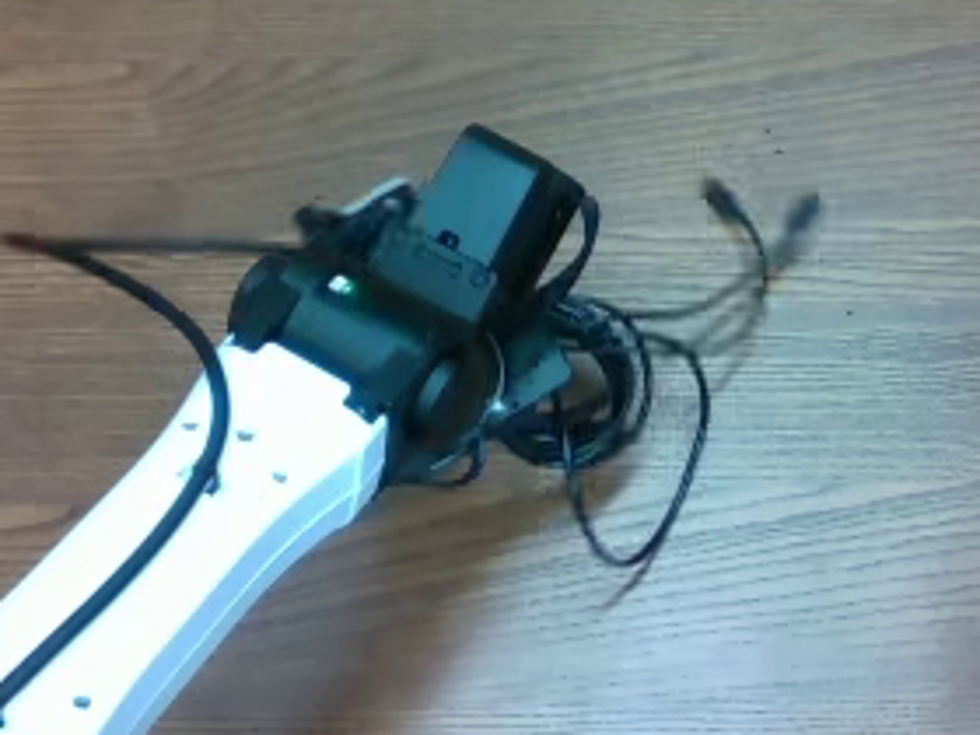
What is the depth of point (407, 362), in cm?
53.9
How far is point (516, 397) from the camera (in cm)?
72.5
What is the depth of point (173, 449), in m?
0.499
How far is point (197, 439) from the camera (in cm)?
50.4
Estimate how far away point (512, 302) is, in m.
0.636
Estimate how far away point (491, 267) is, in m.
0.616
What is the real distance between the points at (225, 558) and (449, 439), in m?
0.127
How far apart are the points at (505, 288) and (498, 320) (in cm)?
10.1
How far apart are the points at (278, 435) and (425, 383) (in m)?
0.060
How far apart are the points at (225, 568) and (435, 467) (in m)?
0.253
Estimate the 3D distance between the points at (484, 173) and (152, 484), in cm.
18.5
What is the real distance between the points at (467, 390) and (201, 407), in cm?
10.4
